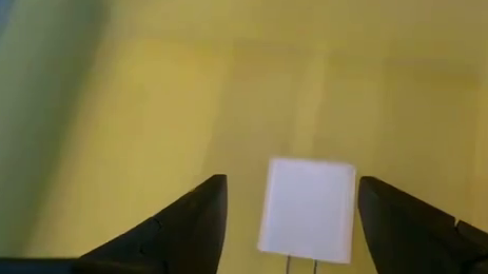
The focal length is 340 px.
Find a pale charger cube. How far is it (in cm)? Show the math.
Position in the image: (308, 214)
Opposite edges: (303, 257), (313, 161)
Span in pixels = sqrt((313 - 303)^2 + (257 - 161)^2) = 97 px
Actual span ≈ 4.1 cm
Distance from the camera = focal length * actual span / span in pixels = 340 * 4.1 / 97 = 14.4 cm
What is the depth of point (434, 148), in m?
0.17
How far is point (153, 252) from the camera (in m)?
0.06
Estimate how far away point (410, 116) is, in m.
0.17
